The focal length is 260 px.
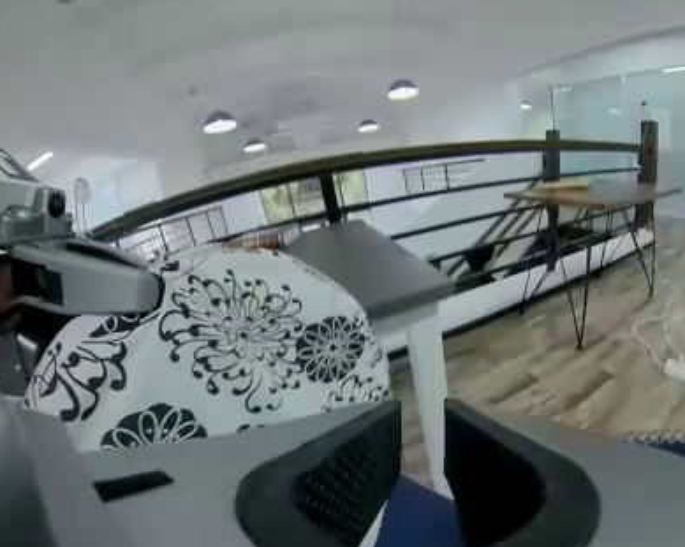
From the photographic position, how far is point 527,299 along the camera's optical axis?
4.541 ft

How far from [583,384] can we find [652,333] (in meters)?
0.627

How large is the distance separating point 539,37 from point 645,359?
389.0 cm

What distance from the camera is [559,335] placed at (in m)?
1.080

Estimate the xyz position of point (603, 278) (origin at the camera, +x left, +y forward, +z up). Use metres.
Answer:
(-1.906, 1.347, -0.047)

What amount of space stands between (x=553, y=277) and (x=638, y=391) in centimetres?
106.2

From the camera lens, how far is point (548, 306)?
51.78 inches

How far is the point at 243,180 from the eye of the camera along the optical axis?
114.3cm

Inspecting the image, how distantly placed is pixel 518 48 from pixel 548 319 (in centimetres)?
387.9

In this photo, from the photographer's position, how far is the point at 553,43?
1.887 metres

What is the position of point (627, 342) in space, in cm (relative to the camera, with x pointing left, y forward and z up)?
(-141.6, 81.9, -37.8)

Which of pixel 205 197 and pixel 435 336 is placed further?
pixel 205 197

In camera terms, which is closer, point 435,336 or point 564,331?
point 435,336

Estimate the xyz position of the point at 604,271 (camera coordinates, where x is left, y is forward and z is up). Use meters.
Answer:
(-2.025, 1.413, 0.009)

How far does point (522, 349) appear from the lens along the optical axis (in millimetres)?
1108

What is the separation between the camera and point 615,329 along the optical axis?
0.921 m

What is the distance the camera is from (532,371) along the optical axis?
3.139ft

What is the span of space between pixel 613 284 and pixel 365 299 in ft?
6.788

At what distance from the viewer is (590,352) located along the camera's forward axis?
890 millimetres

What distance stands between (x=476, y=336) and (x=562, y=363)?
1.602 feet

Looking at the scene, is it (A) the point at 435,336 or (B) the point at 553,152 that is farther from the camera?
(B) the point at 553,152
